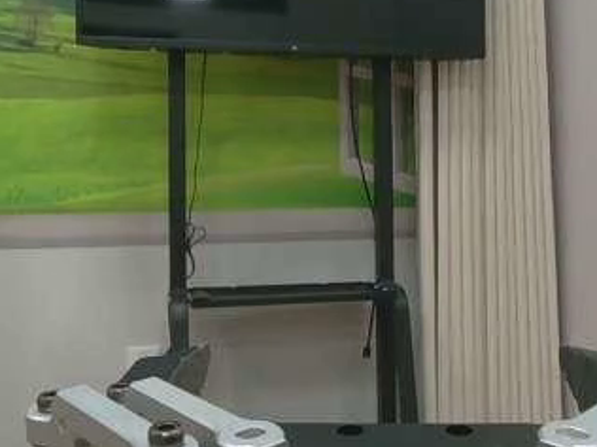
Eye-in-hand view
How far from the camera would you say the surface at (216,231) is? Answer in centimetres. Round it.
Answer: 194 cm
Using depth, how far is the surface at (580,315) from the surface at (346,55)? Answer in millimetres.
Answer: 891 mm
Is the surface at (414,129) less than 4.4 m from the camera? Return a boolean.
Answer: true
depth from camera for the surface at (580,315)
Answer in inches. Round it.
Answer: 73 in
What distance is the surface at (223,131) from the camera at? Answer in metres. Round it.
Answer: 1.93 m
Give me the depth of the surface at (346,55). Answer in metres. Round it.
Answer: 1.73 m
